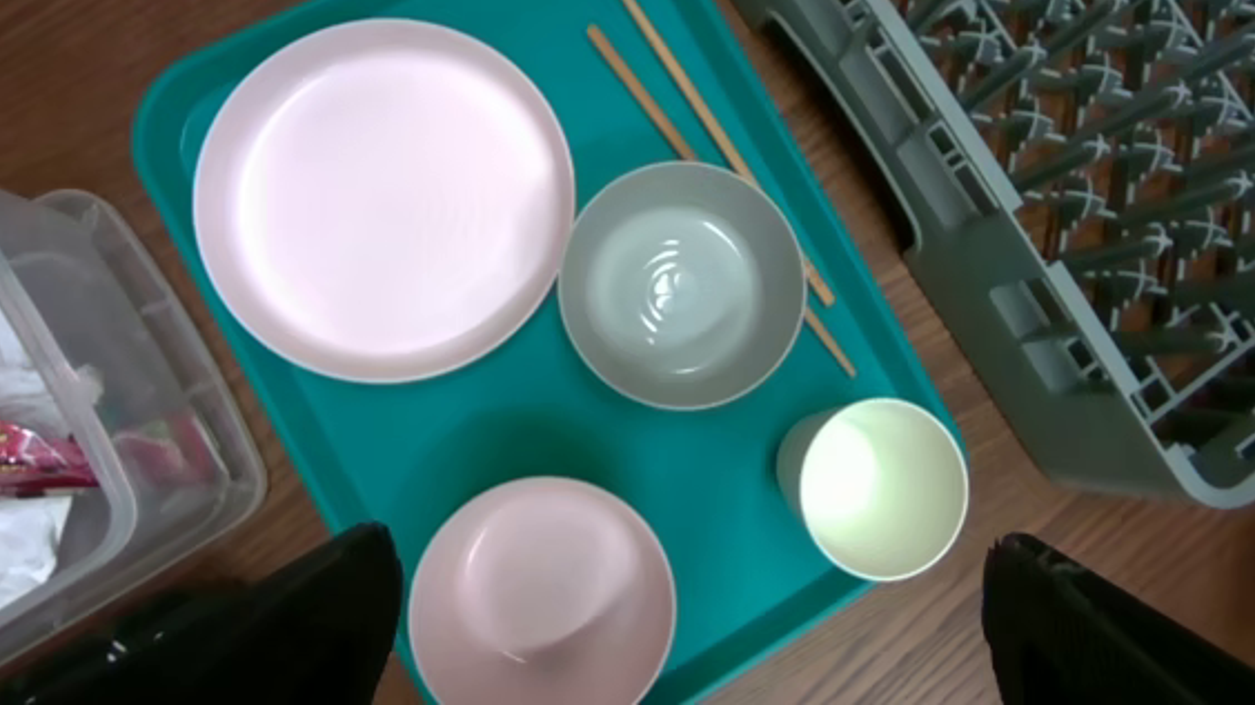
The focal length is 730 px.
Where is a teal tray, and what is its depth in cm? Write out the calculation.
Position in the image: (399, 448)
Endpoints: (295, 462), (807, 169)
Size in pixels = sqrt((807 - 295)^2 + (462 - 169)^2) = 590 px
True size ≈ 30.2 cm
Distance from the camera = focal length * true size / size in pixels = 730 * 30.2 / 590 = 37.4 cm
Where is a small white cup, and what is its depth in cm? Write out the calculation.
Position in the image: (875, 483)
Endpoints: (810, 530), (951, 437)
Size in pixels = sqrt((951 - 810)^2 + (530 - 437)^2) = 169 px
True size ≈ 7.9 cm
Distance from the camera = focal length * true size / size in pixels = 730 * 7.9 / 169 = 34.1 cm
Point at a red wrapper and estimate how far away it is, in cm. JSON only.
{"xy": [34, 463], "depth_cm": 31.1}
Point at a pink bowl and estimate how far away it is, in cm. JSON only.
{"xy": [544, 583], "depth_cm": 36.4}
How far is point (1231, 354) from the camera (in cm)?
40.8
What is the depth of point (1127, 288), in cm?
39.8
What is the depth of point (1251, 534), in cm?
42.2
